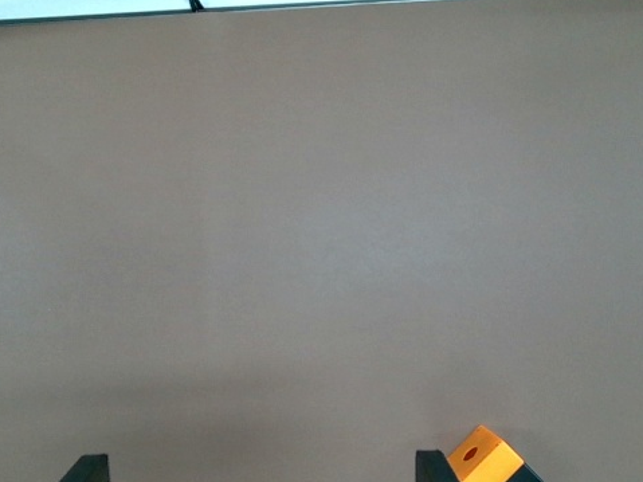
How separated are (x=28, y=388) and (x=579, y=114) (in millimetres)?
775

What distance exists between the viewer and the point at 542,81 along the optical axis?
26.79 inches

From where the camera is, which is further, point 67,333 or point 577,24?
point 577,24

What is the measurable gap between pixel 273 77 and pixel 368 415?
1.448ft

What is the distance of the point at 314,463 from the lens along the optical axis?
62.5cm

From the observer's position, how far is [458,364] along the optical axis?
642mm

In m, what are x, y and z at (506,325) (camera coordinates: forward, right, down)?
(0.649, 0.229, 0.106)

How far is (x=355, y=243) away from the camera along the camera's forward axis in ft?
2.14

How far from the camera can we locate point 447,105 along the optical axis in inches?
26.52

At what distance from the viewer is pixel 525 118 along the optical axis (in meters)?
0.68

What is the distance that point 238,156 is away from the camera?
0.66 m

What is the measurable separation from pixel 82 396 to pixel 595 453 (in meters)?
0.64

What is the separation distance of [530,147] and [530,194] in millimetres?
60

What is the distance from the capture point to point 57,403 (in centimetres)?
62.2

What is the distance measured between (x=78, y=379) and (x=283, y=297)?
0.28 metres

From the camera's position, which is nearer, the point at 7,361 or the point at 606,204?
the point at 7,361

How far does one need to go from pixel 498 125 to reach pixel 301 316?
34.5cm

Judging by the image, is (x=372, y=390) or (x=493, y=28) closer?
(x=372, y=390)

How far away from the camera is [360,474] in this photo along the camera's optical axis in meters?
0.63

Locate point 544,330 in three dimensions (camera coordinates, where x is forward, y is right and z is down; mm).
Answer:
(650, 276, 112)

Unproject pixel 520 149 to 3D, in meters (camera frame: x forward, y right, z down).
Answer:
(0.671, 0.249, -0.114)
